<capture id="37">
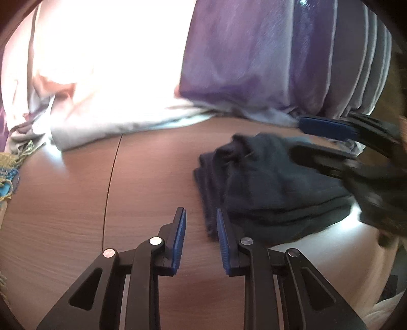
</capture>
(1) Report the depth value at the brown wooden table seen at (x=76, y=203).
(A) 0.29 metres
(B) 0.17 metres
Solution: B
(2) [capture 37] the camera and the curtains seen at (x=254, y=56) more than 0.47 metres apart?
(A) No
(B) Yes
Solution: A
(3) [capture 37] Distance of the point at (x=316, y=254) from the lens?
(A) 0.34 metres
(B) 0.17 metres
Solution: B
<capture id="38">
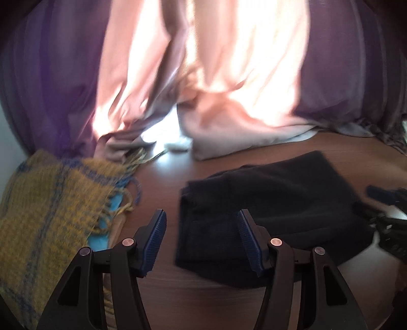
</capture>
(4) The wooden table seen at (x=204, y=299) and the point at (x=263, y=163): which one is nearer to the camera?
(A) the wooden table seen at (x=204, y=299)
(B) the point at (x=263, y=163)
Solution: A
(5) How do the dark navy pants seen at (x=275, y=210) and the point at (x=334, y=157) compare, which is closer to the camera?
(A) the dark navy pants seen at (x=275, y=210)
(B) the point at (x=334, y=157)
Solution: A
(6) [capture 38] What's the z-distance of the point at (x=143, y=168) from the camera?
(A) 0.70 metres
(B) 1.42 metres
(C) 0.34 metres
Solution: C
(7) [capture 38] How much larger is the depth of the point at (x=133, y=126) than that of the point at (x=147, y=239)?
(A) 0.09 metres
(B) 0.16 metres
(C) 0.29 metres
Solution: C
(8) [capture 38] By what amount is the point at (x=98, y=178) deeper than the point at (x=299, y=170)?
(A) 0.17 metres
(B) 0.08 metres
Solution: B
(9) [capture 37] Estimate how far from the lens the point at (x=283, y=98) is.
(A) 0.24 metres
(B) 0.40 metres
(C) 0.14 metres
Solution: B
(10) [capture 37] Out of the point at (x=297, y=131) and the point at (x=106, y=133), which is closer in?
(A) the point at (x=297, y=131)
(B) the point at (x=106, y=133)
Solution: B
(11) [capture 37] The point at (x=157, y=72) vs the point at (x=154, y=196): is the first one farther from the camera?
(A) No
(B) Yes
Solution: B
